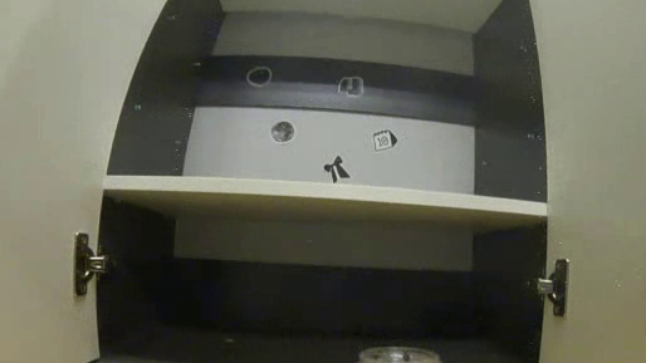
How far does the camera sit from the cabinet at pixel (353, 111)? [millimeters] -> About 665 mm.
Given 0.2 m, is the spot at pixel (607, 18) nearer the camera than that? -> No.
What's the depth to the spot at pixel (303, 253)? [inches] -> About 23.9 in.
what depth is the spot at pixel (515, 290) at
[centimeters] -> About 42.9 cm.
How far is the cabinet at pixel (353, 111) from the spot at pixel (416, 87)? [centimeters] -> About 12.0 cm.
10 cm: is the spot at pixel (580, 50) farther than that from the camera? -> Yes.
